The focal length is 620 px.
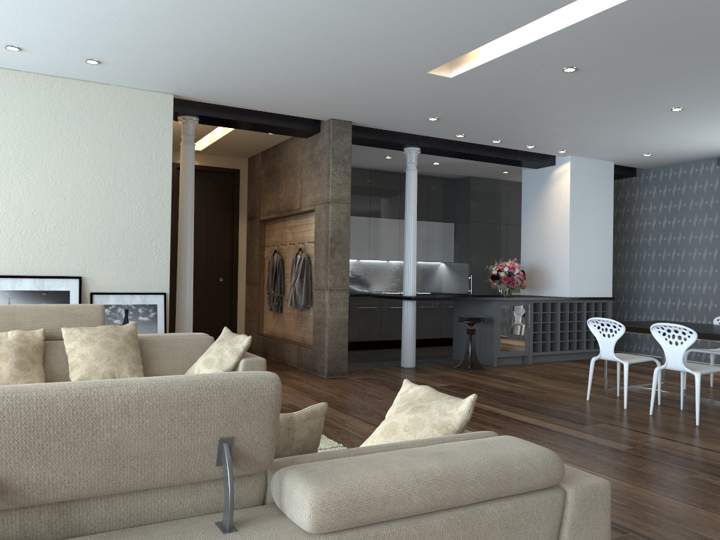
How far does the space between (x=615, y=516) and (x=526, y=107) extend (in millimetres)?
4540

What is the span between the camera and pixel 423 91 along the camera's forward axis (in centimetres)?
608

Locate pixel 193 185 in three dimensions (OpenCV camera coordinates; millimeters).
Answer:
(-1832, -922, 6840)

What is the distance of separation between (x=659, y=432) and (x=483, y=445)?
377cm

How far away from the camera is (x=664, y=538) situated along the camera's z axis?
2.88 meters

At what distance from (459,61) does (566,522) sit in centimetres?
455

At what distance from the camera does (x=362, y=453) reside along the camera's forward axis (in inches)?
70.1

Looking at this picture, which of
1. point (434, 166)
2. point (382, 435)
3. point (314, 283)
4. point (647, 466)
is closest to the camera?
point (382, 435)

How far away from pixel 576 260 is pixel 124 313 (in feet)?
20.6

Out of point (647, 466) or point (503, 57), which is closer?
point (647, 466)

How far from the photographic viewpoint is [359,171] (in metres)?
10.4

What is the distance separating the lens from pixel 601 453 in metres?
4.29

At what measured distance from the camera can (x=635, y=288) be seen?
1015 centimetres

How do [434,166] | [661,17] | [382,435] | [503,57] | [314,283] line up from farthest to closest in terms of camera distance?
[434,166] → [314,283] → [503,57] → [661,17] → [382,435]

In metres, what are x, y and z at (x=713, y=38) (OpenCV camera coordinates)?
(2.62, -1.72, 4.62)

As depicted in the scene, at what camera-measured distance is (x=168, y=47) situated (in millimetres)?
5007

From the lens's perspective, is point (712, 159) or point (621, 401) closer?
point (621, 401)

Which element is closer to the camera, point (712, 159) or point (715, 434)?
point (715, 434)

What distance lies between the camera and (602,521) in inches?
72.8

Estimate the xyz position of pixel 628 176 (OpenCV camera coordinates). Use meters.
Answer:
(4.37, -1.53, 10.14)

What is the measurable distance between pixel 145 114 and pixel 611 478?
5188 millimetres

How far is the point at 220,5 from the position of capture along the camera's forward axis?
420 centimetres

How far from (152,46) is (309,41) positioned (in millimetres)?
1277
